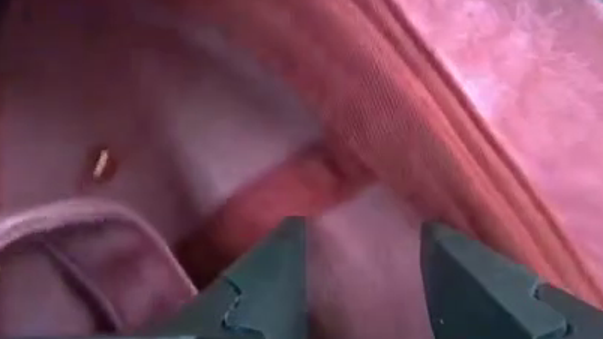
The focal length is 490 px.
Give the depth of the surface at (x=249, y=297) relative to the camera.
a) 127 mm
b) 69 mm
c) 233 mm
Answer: b) 69 mm
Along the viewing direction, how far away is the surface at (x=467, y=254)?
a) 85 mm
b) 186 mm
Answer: a) 85 mm
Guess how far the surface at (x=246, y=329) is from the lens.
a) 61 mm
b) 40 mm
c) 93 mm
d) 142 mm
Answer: a) 61 mm
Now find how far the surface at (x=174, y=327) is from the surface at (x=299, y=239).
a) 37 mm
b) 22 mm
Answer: a) 37 mm
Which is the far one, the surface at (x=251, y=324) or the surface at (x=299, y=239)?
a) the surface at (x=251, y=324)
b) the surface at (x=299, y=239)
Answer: b) the surface at (x=299, y=239)
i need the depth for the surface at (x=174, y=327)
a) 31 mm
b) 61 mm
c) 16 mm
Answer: b) 61 mm
